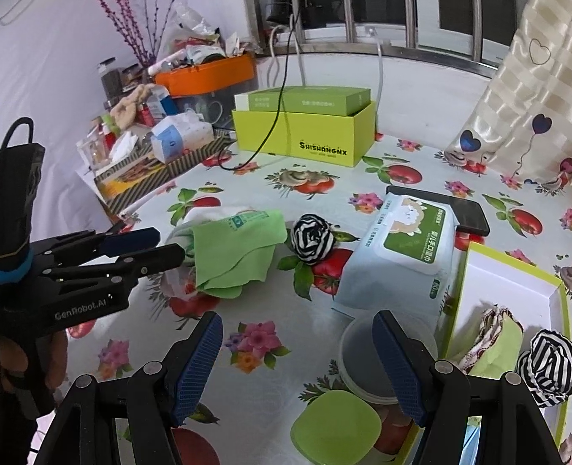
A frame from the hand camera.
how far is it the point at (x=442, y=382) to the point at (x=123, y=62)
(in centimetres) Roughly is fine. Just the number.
127
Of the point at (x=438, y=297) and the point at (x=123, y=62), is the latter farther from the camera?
yes
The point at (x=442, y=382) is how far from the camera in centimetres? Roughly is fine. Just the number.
6
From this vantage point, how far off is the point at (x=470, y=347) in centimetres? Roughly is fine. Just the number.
15
